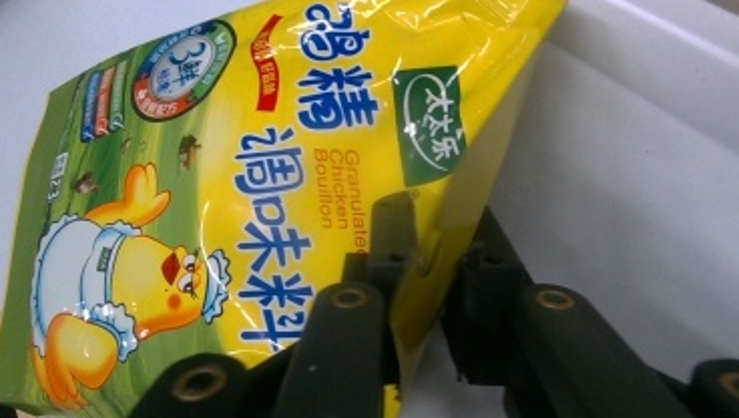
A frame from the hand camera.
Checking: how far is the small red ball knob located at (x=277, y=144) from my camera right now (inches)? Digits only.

Small red ball knob not found.

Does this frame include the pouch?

Yes.

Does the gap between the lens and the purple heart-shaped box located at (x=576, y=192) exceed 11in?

Can't see any purple heart-shaped box.

